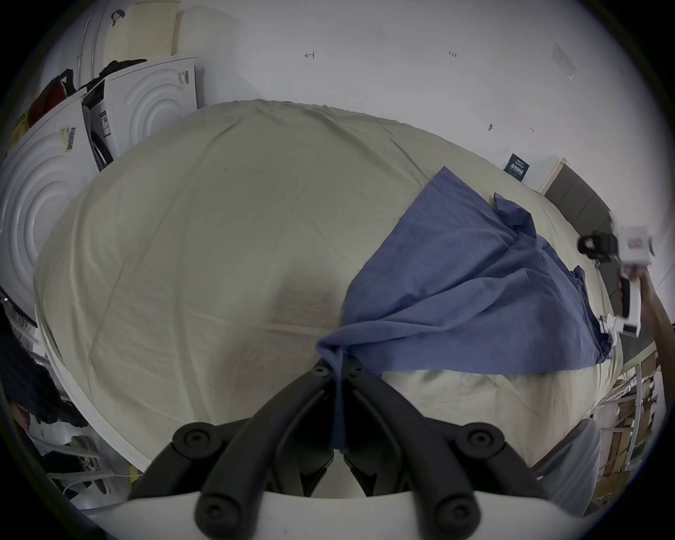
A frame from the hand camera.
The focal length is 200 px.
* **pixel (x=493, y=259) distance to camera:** 22 cm
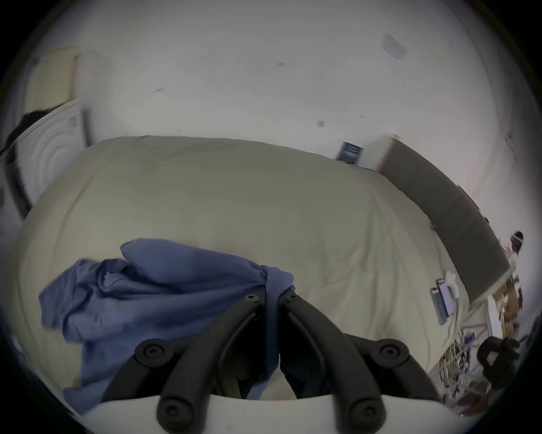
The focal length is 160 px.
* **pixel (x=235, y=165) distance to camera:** 58 cm
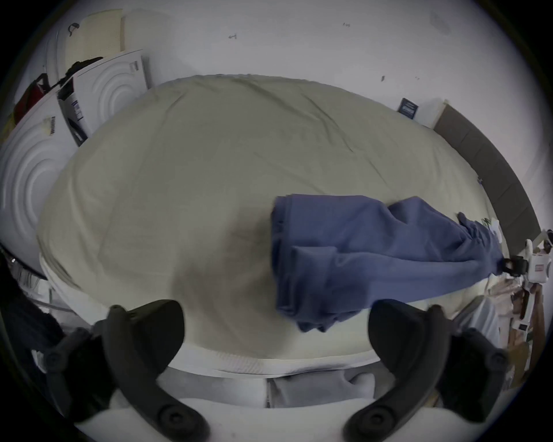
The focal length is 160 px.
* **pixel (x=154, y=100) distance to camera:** 46 cm
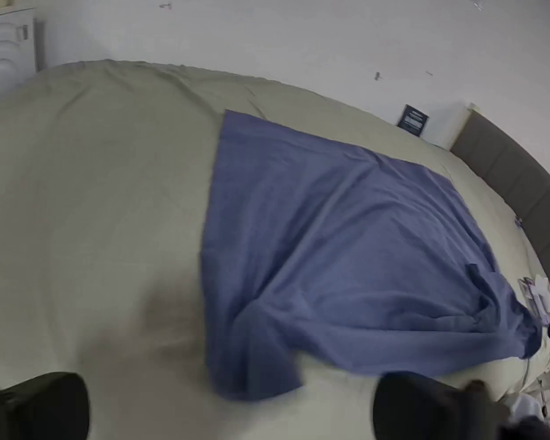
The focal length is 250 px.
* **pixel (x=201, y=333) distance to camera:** 17 cm
